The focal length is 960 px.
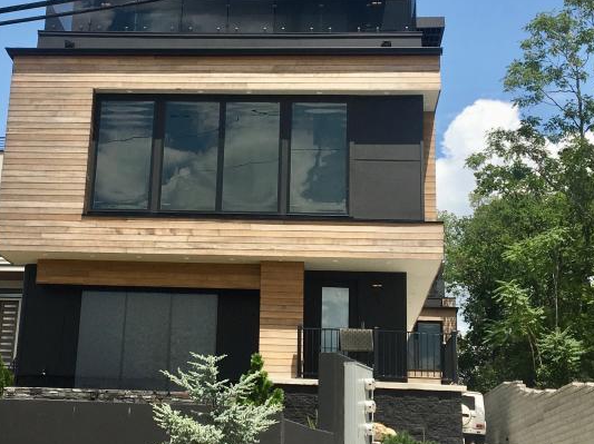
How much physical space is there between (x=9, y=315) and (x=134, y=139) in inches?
387

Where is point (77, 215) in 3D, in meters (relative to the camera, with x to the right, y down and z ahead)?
(-4.89, -0.15, 21.01)

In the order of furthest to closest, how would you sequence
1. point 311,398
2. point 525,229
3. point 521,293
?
point 525,229, point 521,293, point 311,398

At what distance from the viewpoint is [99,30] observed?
22425 mm

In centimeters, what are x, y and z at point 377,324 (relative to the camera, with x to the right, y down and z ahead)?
(178, 228, 2169)

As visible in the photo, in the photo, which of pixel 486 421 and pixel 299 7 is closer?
pixel 299 7

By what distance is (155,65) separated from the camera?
863 inches

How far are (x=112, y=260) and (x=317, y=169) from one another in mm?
5130

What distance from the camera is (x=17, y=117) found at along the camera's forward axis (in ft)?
71.0

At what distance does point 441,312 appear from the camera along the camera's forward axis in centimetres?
4545

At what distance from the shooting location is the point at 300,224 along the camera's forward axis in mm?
20961

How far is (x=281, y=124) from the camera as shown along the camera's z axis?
22.1 m

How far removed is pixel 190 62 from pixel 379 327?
7.41 meters

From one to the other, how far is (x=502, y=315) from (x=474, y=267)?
3720 millimetres

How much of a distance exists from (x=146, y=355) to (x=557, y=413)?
16802 millimetres

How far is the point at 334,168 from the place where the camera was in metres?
21.8

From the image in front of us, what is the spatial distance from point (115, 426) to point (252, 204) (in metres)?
11.7

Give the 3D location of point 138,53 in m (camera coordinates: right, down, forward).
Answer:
(-3.68, -3.91, 21.89)

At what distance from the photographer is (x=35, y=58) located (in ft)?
71.9

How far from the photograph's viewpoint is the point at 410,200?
2163 cm

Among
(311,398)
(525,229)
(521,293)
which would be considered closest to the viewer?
(311,398)

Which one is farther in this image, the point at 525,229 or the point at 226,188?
the point at 525,229

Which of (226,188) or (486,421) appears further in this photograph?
(486,421)
